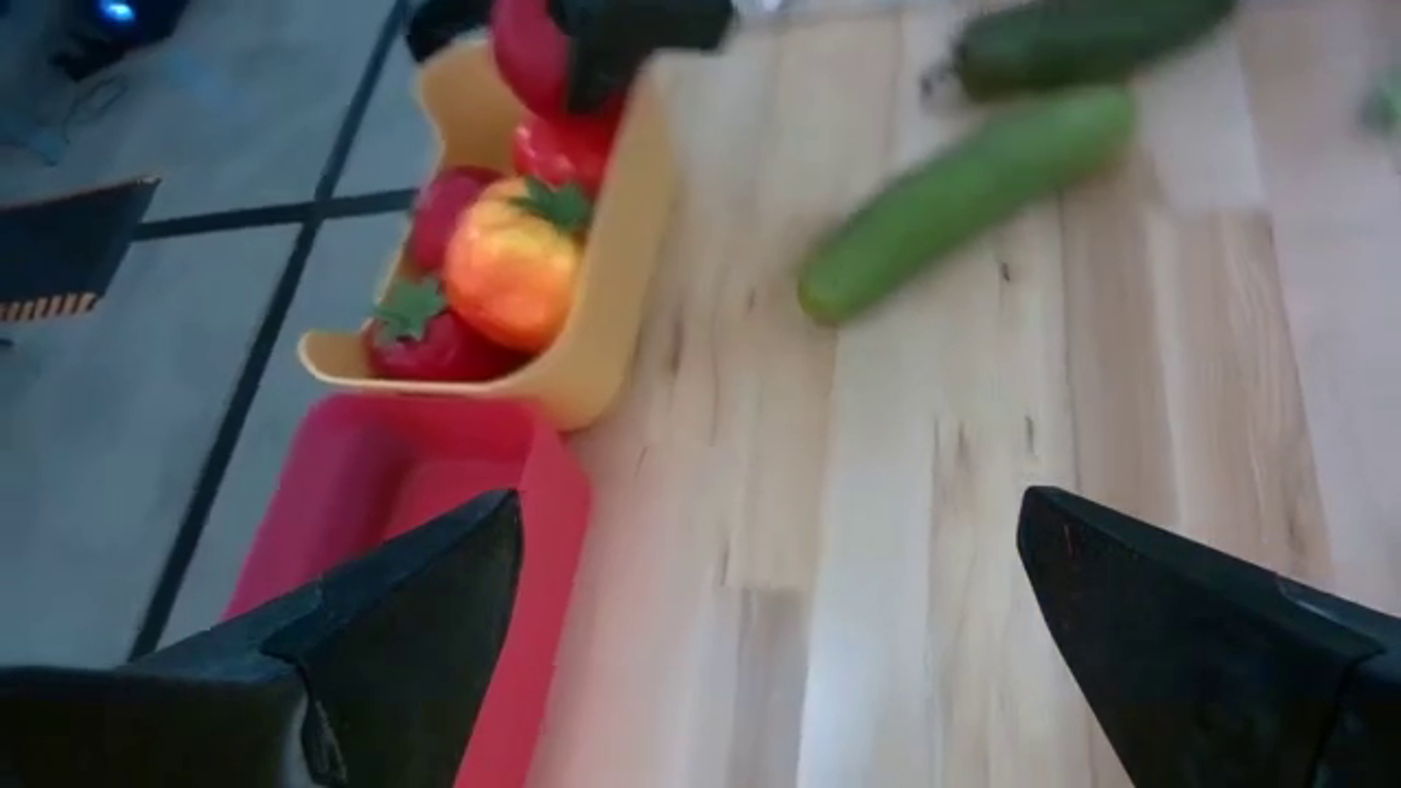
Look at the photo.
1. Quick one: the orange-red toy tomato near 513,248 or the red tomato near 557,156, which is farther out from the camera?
red tomato
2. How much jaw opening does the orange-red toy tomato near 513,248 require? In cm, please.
5.5
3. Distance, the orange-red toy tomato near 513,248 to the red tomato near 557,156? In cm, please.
8.2
